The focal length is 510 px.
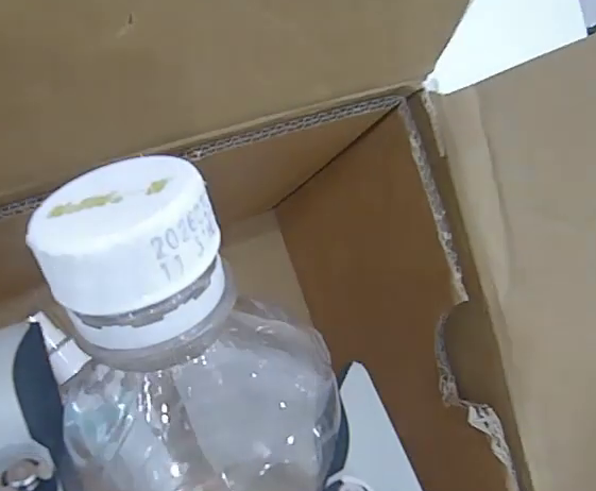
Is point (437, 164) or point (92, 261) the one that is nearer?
point (92, 261)

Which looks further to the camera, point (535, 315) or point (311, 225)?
point (311, 225)

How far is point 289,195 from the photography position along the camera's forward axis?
0.344m

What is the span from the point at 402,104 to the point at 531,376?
0.422ft

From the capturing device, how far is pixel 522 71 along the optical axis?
256 mm

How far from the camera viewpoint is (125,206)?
0.309 feet

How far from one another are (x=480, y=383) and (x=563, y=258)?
6.3cm

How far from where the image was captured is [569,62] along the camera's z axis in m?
0.253

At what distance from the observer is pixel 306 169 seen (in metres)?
0.295

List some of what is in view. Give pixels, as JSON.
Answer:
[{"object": "clear plastic bottle", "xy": [190, 447]}]

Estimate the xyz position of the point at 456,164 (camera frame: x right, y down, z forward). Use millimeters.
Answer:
(64, -32, 237)

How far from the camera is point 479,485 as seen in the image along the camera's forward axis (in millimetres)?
248

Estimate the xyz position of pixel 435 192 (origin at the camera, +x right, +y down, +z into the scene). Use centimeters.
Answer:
(5.8, -2.1, 24.4)

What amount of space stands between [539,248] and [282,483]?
18.2 centimetres

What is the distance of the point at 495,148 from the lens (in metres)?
0.245

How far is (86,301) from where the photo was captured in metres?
0.091

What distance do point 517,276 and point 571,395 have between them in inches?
2.34

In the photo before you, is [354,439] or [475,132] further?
[475,132]
